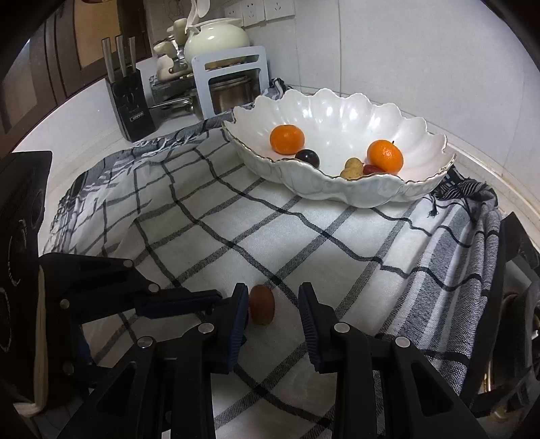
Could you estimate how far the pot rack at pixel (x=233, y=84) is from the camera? 37.1 centimeters.
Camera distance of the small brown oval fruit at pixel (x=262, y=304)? 13.4 centimeters.
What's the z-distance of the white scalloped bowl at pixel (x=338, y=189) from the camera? 15.0 centimeters.
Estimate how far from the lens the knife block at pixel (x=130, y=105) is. 38.2 centimeters.
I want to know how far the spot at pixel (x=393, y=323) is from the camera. 11.1 centimeters.
